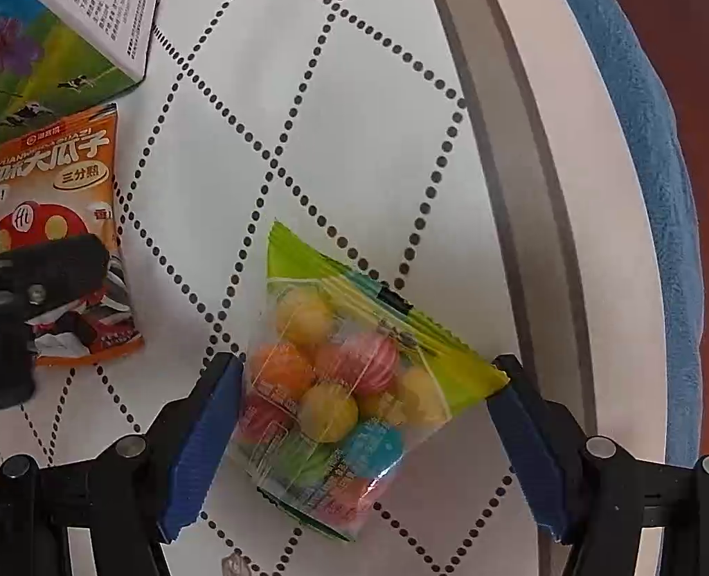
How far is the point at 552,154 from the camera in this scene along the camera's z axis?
114mm

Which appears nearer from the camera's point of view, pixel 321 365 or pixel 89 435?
pixel 321 365

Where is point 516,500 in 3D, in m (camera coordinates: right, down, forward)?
(0.051, 0.069, 0.119)

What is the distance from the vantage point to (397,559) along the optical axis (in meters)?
0.127

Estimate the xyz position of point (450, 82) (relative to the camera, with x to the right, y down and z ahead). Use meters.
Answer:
(0.031, -0.065, 0.122)

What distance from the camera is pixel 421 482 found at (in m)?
0.126

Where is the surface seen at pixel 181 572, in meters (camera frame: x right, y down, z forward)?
(-0.076, 0.127, 0.146)

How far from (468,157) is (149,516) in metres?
0.123

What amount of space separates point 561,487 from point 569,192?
0.084 meters

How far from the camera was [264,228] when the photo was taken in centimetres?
13.6

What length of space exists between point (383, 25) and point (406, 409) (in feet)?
0.407

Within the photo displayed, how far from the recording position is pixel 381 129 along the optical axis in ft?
0.422

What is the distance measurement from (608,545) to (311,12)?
0.180 metres

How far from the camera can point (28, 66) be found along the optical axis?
0.132 meters

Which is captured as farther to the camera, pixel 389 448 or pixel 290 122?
pixel 290 122

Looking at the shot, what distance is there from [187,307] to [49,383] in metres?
0.098

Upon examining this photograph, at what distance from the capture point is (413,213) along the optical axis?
0.412 ft

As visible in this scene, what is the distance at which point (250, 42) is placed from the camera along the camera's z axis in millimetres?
145

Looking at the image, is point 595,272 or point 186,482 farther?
point 595,272

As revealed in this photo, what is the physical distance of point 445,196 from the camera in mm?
123

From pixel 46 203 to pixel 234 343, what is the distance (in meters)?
0.122

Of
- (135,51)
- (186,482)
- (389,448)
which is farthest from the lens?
(135,51)

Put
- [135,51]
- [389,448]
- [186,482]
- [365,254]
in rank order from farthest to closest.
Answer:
1. [135,51]
2. [365,254]
3. [389,448]
4. [186,482]
